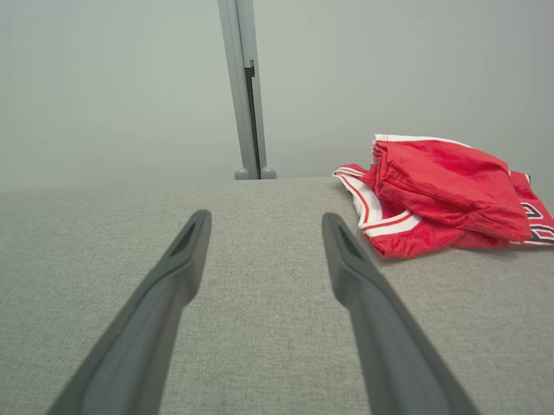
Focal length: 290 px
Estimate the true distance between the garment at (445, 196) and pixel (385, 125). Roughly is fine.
425mm
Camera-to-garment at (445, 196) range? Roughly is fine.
278mm
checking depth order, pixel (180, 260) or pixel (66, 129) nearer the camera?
Pixel (180, 260)
